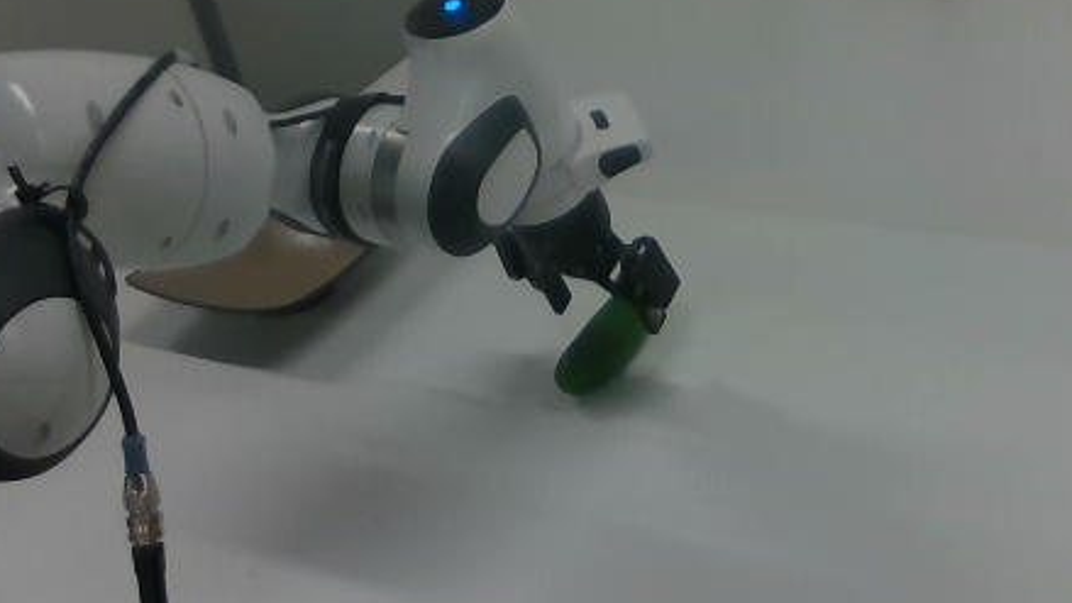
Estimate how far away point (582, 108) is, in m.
1.09
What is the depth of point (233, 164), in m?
0.75
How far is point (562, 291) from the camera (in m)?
1.24
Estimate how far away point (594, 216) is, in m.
1.11
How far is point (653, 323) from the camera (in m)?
1.19
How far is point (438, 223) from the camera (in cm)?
94.3
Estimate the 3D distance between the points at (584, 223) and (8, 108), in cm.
50.4
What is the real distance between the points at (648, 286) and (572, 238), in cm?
7.7
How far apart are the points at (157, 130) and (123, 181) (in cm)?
3.2
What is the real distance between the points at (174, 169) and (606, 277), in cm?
48.1
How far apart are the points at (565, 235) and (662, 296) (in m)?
0.10
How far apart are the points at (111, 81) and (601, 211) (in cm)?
47.3
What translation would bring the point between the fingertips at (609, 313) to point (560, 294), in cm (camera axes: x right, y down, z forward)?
-4.1, -1.6, 1.0
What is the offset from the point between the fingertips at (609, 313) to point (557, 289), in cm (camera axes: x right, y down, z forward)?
-4.3, -2.0, 0.5
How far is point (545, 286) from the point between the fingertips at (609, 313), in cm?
5.7
